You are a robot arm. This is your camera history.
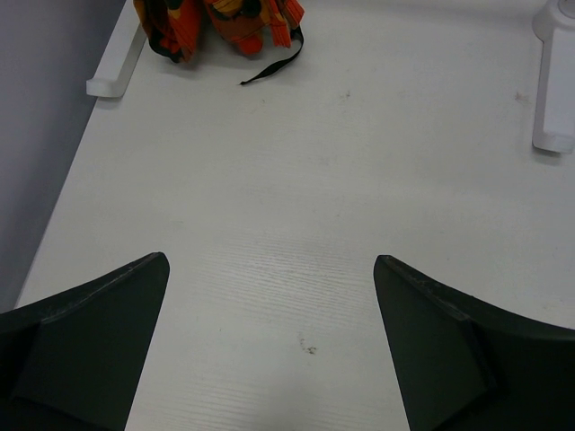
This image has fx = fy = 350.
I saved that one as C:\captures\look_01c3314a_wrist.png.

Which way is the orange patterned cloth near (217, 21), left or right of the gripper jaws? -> left
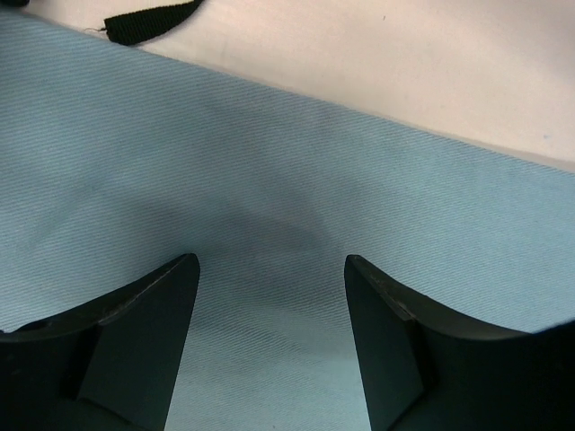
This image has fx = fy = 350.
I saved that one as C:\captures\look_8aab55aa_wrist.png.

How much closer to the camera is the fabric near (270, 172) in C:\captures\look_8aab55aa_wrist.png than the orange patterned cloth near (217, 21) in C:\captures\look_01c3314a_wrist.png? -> 212 mm
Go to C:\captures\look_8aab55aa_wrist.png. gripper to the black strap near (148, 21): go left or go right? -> left
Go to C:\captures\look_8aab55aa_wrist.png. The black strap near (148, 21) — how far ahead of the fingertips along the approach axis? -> 53 mm
